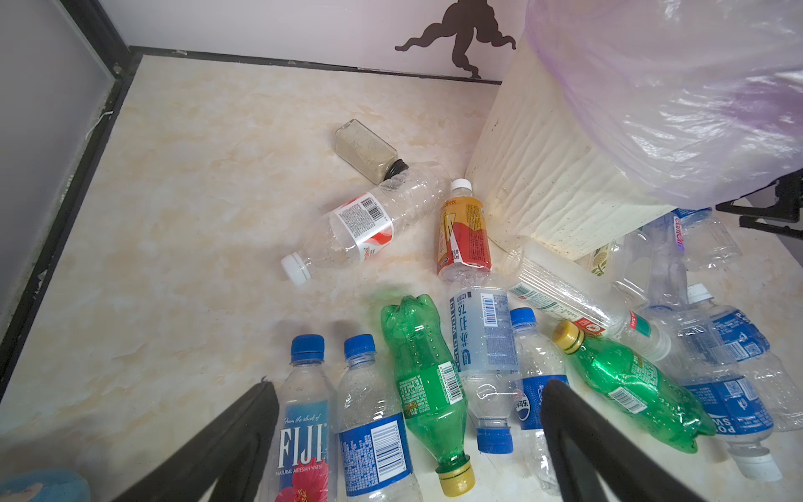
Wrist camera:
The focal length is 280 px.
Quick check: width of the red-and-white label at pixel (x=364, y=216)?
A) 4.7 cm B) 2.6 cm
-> A) 4.7 cm
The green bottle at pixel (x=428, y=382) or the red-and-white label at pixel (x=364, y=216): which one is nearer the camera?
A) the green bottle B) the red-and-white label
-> A) the green bottle
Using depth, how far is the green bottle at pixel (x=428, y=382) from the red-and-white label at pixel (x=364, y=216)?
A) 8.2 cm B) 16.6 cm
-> B) 16.6 cm
